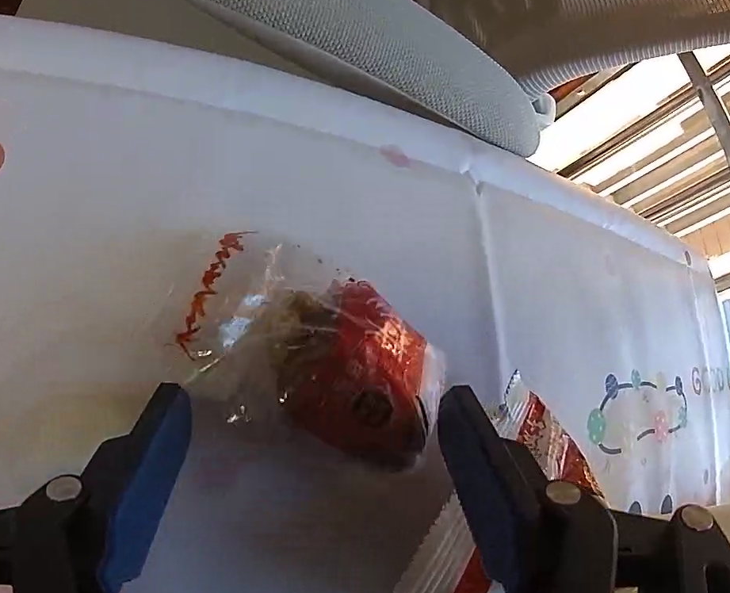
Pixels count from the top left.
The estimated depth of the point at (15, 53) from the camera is 12 cm.
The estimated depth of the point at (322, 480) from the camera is 14 cm.
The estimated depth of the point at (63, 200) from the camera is 12 cm.
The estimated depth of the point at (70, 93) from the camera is 13 cm.
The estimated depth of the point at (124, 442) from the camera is 9 cm.
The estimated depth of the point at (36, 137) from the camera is 12 cm.
